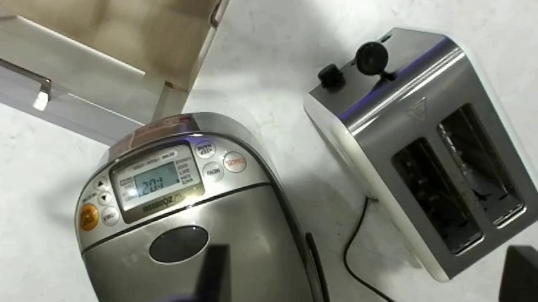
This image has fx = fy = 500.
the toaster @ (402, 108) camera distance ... 48.8 cm
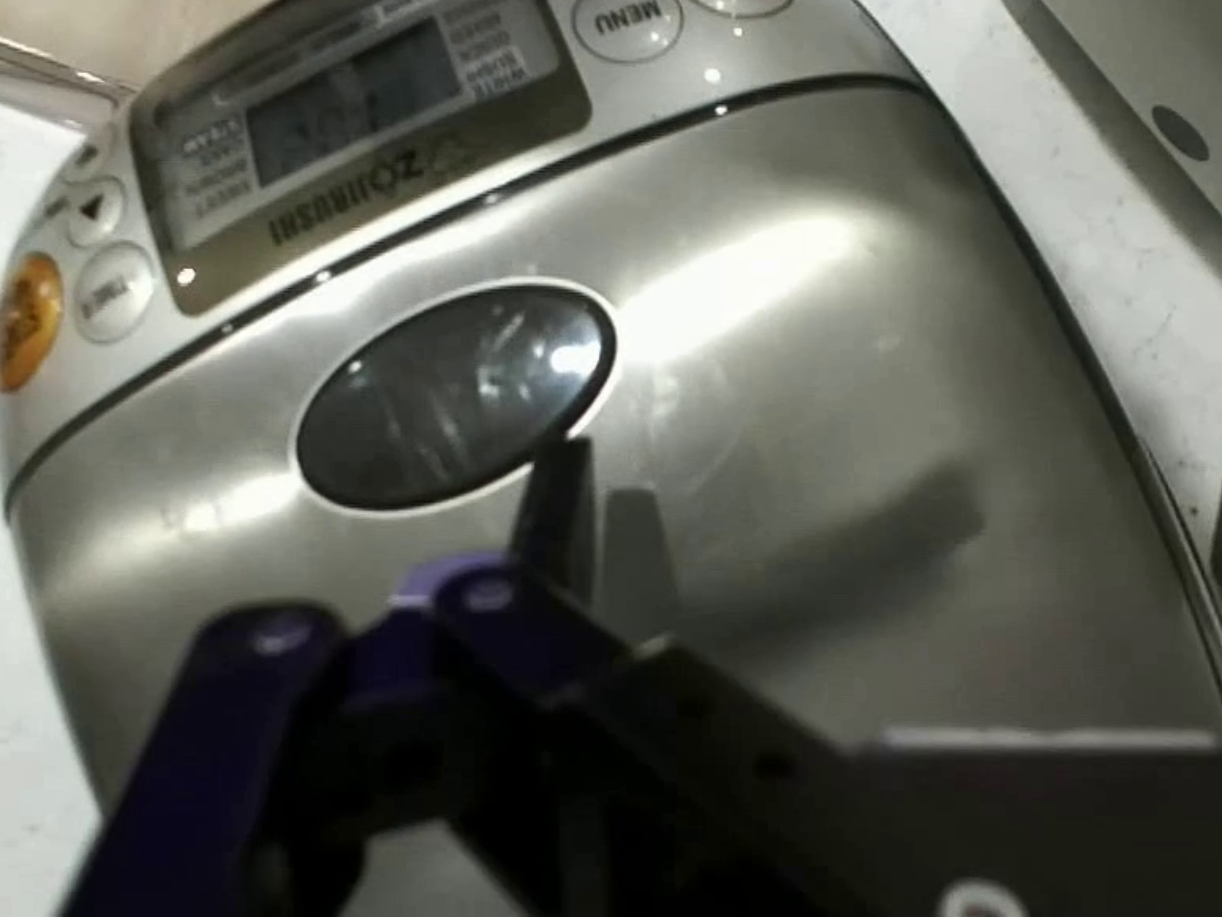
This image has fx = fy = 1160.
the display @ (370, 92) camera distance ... 22.0 cm
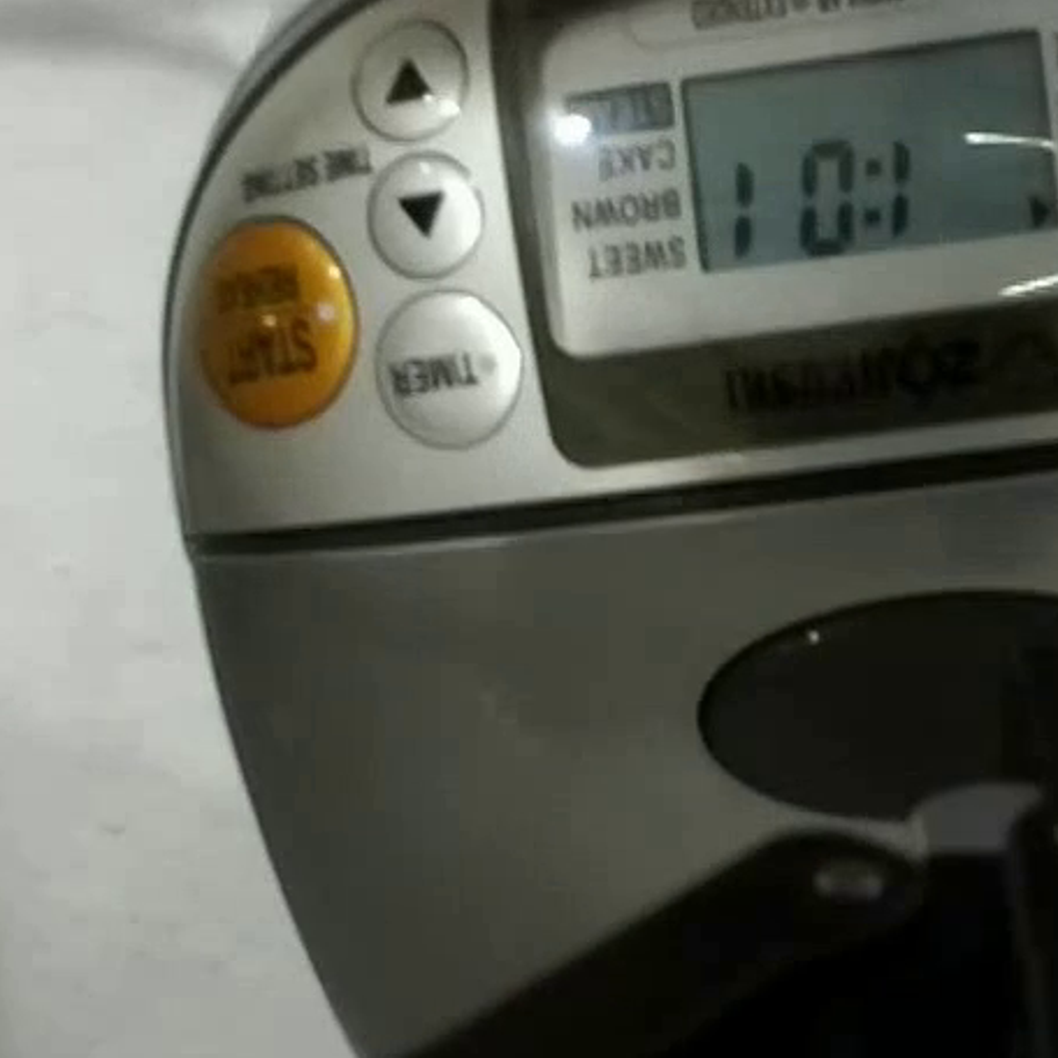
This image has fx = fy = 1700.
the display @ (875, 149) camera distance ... 21.2 cm
